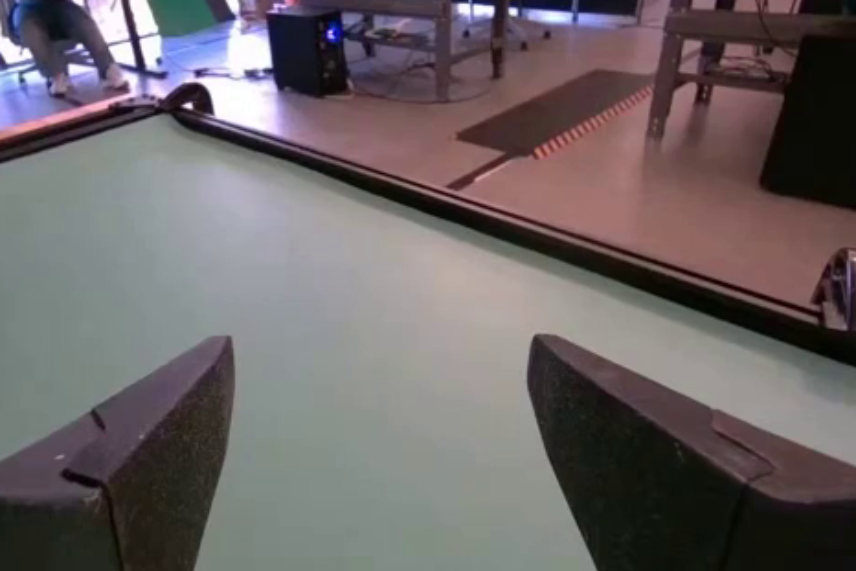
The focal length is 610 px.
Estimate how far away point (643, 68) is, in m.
3.262
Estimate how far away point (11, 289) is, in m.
0.466
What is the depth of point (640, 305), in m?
0.390
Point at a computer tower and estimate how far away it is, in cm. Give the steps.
Pixel: (309, 61)
Edge pixels: (272, 55), (342, 47)
Apparent span = sqrt((342 - 272)^2 + (55 - 47)^2) = 70 px
Physical span: about 40.6 cm
Depth = focal length * physical span / apparent span = 610 * 40.6 / 70 = 353.8 cm
